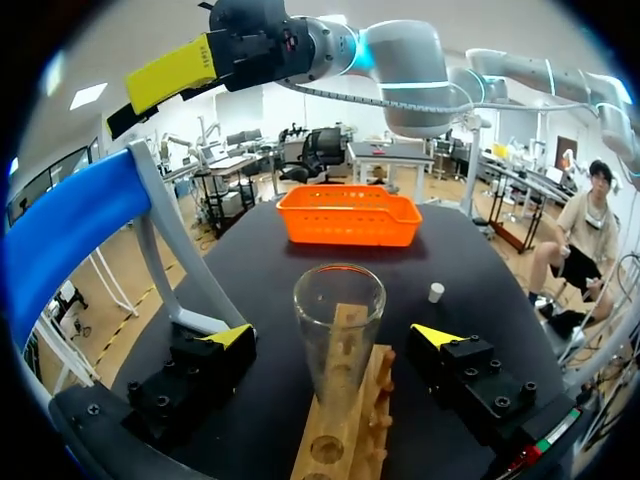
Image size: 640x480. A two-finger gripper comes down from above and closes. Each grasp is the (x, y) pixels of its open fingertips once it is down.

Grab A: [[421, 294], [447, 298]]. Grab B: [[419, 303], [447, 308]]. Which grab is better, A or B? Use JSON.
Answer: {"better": "A", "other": "slips"}

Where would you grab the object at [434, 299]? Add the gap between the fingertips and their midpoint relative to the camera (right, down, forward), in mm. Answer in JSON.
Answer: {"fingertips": [[422, 292], [446, 301]], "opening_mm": 42, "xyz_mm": [163, 73, 301]}

